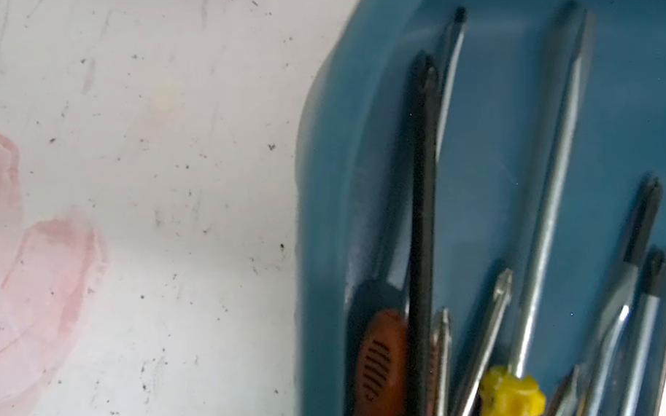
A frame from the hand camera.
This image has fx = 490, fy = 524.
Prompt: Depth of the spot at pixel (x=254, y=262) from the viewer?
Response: Around 7.3 in.

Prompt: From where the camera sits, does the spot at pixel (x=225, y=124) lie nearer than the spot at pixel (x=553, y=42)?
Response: No.

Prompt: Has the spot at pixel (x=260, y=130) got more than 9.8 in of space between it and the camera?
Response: No.

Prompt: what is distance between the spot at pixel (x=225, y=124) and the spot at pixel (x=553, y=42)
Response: Around 4.6 in.

